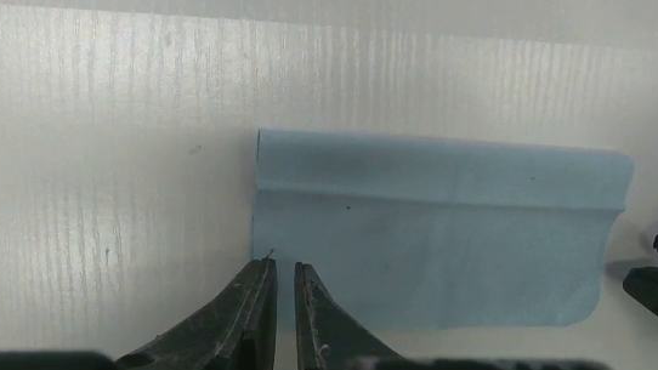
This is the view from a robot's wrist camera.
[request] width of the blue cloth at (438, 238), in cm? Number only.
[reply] 6.8
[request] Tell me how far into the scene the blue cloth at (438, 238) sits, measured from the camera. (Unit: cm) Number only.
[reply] 16.9
